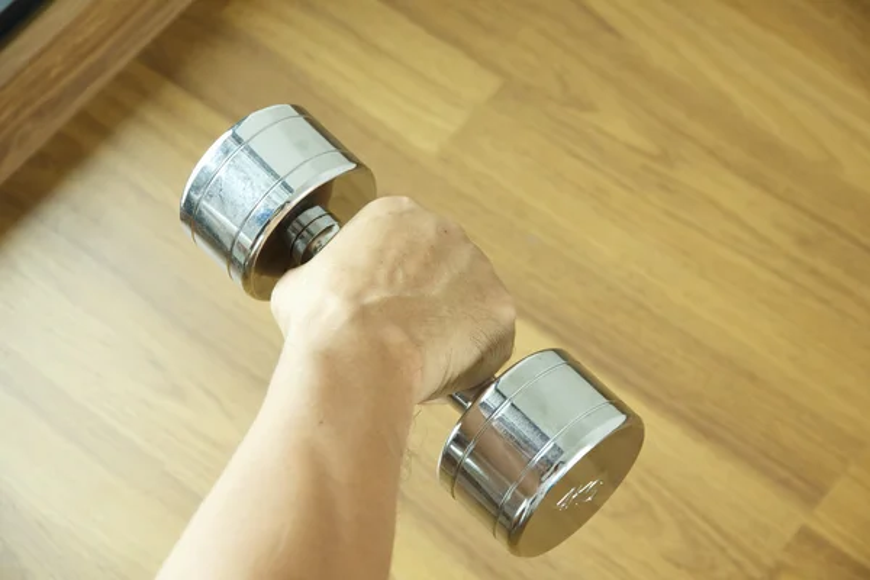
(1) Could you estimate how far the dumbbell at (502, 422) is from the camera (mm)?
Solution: 594 millimeters
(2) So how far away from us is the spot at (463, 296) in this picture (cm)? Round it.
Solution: 61 centimeters
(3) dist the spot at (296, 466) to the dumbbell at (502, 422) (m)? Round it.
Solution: 0.09 meters
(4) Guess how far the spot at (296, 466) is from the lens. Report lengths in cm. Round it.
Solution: 54 centimeters
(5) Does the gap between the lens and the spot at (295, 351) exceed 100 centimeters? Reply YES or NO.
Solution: NO
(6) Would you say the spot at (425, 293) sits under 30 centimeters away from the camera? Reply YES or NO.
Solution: NO
